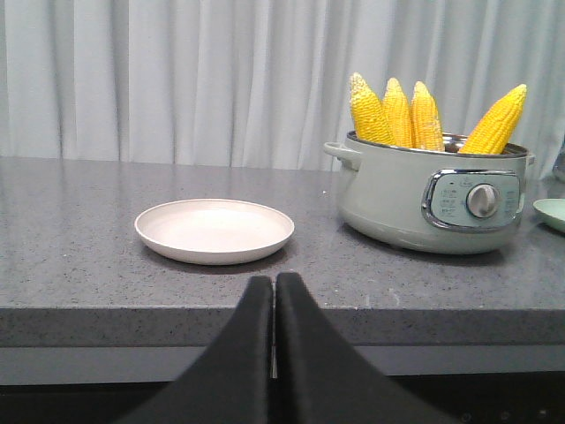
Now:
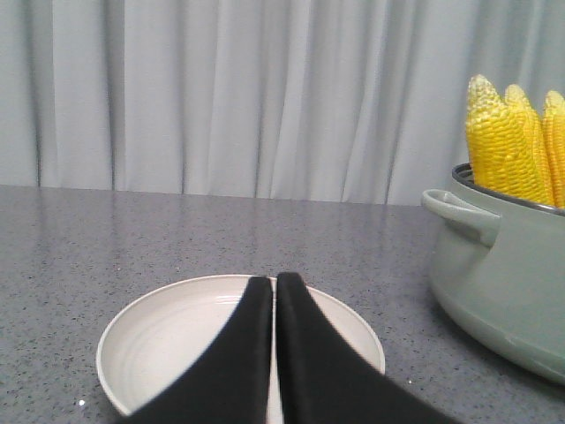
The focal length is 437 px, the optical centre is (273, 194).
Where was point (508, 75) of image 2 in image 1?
[419, 72]
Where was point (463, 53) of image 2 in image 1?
[383, 56]
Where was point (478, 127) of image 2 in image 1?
[354, 103]
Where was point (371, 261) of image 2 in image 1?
[307, 200]
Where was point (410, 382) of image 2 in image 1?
[310, 247]
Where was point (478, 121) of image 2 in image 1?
[354, 99]
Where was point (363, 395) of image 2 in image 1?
on the gripper
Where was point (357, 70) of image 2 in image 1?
[305, 68]
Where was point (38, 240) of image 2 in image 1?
[75, 188]
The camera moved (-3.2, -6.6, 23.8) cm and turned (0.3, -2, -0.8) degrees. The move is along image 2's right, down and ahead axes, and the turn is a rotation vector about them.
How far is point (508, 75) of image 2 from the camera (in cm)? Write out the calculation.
Match in image 1: (419, 72)
Lens distortion: small
Without the rotation = (419, 72) rotated by (-0.3, 2, 0.8) degrees = (438, 75)
Parallax in x = 438 - 508 = -70 px
Pixels from centre = 438 - 273 = 165 px
Depth = (focal length * move right - pixels from centre * move ahead) / parallax = (437 * (-3.2) - 165 * 23.8) / (-70) = (-1398.4 - 3927) / (-70) = -5325.4 / (-70) = 76.1 cm
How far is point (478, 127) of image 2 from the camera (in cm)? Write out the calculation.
Match in image 1: (354, 103)
Lens distortion: small
Without the rotation = (354, 103) rotated by (-0.3, 2, 0.8) degrees = (371, 106)
Parallax in x = 371 - 478 = -107 px
Pixels from centre = 371 - 273 = 98 px
Depth = (focal length * move right - pixels from centre * move ahead) / parallax = (437 * (-3.2) - 98 * 23.8) / (-107) = (-1398.4 - 2332.4) / (-107) = -3730.8 / (-107) = 34.9 cm
